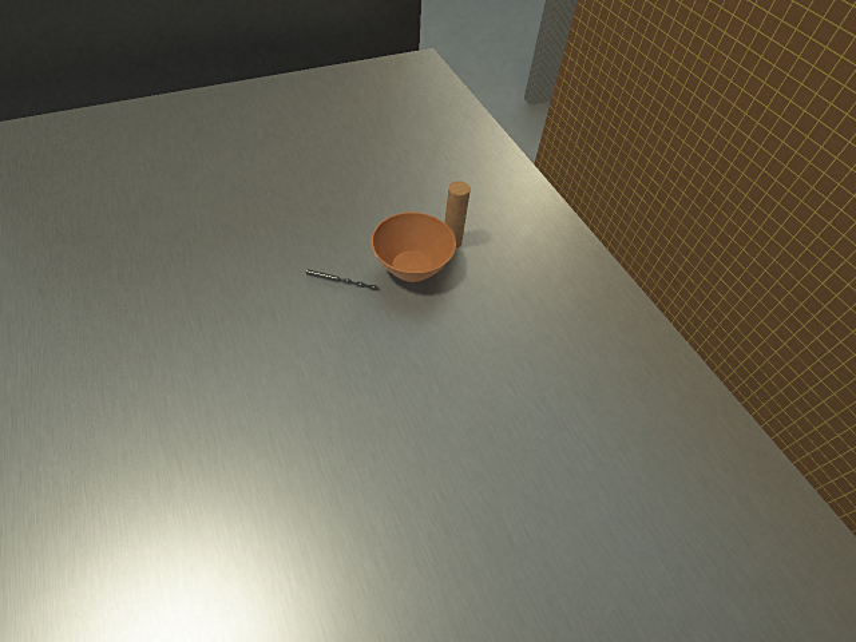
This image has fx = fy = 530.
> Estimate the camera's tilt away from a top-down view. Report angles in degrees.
About 36°.
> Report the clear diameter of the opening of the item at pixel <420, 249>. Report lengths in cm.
About 8.6 centimetres.
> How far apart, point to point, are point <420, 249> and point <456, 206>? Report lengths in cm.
About 6.9 centimetres.
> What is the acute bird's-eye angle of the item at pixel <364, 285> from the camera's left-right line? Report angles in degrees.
About 14°.
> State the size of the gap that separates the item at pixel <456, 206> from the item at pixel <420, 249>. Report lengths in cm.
About 0.5 centimetres.
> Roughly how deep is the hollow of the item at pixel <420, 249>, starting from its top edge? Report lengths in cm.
About 3.8 centimetres.
